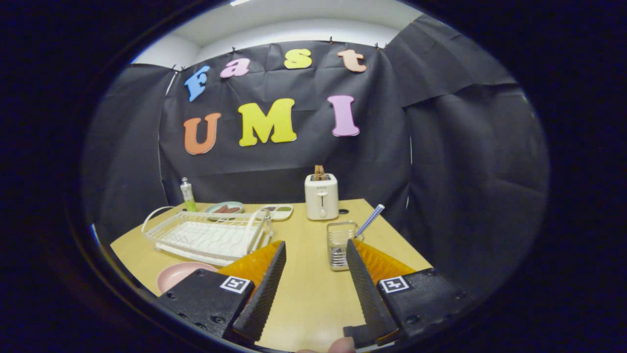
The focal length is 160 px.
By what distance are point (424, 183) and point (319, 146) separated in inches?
26.61

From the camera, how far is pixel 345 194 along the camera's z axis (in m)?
0.965

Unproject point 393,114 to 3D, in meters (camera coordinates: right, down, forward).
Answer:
(0.496, -0.496, 0.863)

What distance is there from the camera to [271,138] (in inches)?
34.03

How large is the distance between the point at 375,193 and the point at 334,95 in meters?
0.764

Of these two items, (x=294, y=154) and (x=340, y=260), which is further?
(x=294, y=154)

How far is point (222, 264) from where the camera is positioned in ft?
0.808

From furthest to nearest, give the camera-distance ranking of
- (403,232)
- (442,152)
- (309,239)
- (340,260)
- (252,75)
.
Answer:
(403,232) → (252,75) → (442,152) → (309,239) → (340,260)

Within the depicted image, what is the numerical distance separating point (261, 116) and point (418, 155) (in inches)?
38.92

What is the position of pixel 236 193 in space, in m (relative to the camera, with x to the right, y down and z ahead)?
(-0.507, 0.096, 0.885)

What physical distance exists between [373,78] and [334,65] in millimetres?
293

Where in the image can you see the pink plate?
[179, 274]

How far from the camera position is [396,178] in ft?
3.089

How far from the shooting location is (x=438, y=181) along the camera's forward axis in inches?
25.62

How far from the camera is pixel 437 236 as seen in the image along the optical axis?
62.6cm

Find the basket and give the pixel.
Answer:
[340,242]

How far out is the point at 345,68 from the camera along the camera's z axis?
80.8 centimetres

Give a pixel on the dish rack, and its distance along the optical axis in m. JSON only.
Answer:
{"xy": [208, 236], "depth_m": 0.416}

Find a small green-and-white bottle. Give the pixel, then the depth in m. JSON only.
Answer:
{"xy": [186, 194], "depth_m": 0.569}

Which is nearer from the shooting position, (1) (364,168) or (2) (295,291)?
(2) (295,291)

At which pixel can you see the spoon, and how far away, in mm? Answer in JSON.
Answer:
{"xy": [370, 220], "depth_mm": 288}

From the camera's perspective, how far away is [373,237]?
432mm

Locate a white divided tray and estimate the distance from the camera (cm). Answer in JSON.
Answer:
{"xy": [277, 211], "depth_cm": 67.6}
